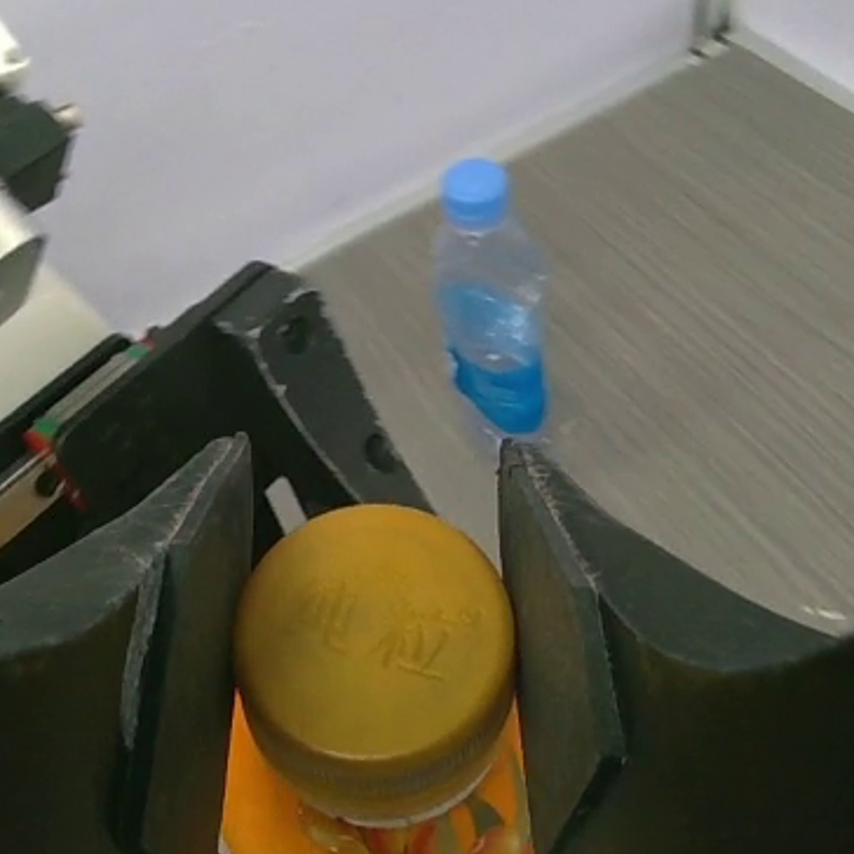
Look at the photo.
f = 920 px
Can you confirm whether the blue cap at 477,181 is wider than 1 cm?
yes

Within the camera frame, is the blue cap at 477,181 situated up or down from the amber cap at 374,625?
up

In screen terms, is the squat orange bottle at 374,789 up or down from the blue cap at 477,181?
down

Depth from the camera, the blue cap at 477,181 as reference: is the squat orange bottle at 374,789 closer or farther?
closer

